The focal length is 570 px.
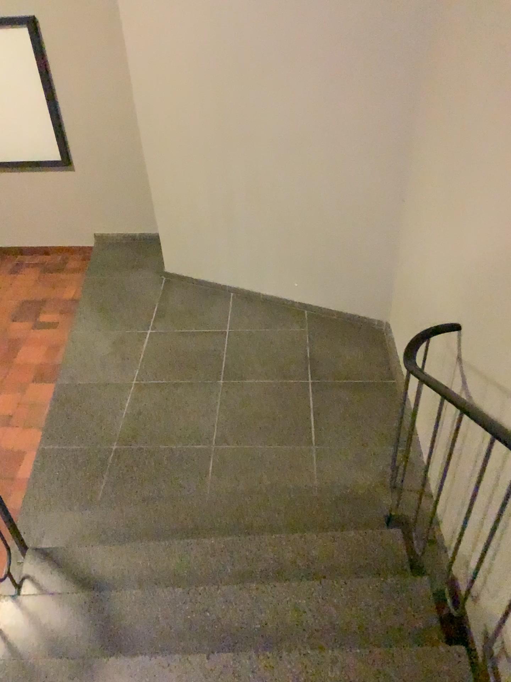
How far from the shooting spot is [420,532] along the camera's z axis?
2.69m

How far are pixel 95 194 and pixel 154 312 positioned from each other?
139 centimetres

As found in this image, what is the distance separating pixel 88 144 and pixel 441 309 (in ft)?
11.1

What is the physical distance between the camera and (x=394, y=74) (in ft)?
10.0

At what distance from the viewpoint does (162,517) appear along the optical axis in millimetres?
2746

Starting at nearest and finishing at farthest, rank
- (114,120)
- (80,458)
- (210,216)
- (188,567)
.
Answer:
(188,567) → (80,458) → (210,216) → (114,120)

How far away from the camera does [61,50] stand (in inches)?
167

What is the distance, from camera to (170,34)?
3.46 m

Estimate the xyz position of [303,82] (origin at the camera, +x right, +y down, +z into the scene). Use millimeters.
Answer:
(286, -1461, 3293)

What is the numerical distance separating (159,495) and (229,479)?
0.37 metres

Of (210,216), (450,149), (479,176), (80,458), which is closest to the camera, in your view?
(479,176)

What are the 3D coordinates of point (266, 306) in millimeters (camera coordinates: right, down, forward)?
(90, -208, 4320)

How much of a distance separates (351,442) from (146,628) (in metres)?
1.65

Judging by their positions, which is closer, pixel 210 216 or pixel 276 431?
pixel 276 431

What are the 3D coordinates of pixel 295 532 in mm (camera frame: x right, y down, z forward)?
(183, 889, 2527)

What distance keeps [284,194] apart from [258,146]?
354mm

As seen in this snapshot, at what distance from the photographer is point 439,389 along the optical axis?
7.27 feet

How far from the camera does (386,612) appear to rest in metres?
2.00

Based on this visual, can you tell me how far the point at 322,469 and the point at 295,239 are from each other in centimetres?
164

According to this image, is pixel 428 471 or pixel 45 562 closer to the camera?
pixel 45 562

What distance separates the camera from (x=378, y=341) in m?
3.93

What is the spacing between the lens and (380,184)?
136 inches

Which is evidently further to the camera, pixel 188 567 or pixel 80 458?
pixel 80 458
